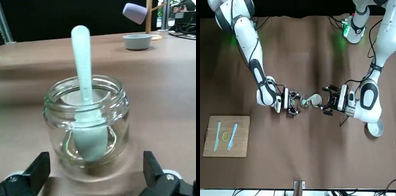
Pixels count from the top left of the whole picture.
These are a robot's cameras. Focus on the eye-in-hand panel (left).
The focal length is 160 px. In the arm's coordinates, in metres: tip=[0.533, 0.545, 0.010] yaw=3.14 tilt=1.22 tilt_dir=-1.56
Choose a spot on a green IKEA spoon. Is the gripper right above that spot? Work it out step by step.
Green IKEA spoon: at (85, 102)
Spot straight below the gripper: (98, 154)
Offset right in the image ≈ -0.010 m
Offset up in the image ≈ 0.030 m
Image right, in the arm's axes = (cos(yaw), sin(yaw)) = (cos(3.14), sin(3.14)) = (-1.000, 0.002)
Image up, in the arm's axes = (-sin(yaw), cos(yaw)) = (-0.002, -1.000)
Move = offset right · image right + offset up · image up = -0.010 · (-1.000, 0.002) + 0.030 · (-0.002, -1.000) = (0.010, -0.030) m
New position = tip + move = (0.533, 0.545) + (0.010, -0.030) = (0.543, 0.515) m
Distance to move = √(0.010² + (-0.030)²) = 0.032 m
Lined up (within 0.02 m)? 0.032 ≥ 0.02, so no
